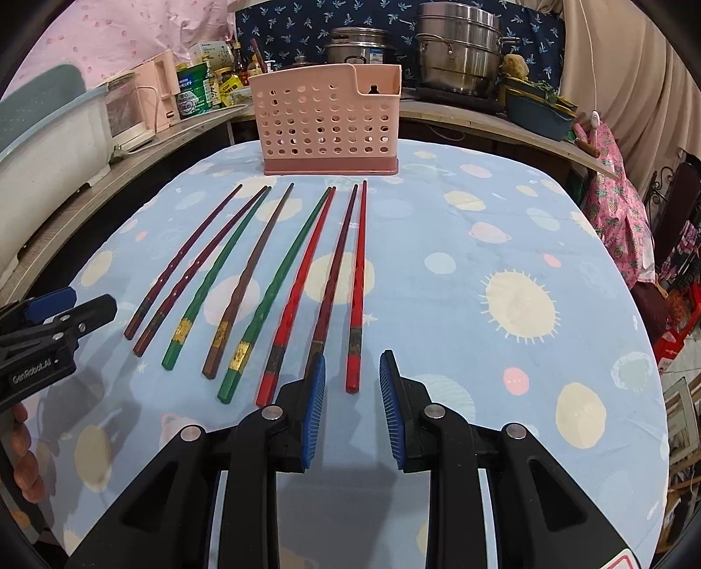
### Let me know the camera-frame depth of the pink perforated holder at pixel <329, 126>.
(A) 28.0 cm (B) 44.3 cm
A

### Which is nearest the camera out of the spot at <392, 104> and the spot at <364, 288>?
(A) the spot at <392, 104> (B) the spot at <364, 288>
B

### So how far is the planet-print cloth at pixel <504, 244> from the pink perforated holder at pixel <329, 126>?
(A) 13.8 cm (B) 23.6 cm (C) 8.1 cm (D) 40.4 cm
B

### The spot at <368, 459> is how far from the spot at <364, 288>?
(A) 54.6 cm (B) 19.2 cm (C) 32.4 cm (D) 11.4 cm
D

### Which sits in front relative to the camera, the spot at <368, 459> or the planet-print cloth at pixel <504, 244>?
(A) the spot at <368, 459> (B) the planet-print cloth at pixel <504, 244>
A

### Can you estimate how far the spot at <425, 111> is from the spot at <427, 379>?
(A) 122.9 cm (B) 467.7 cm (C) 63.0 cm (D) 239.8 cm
C

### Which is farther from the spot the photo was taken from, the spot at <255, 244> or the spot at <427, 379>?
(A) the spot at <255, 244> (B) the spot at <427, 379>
A

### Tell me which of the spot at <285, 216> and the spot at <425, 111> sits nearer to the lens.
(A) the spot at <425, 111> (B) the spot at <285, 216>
B

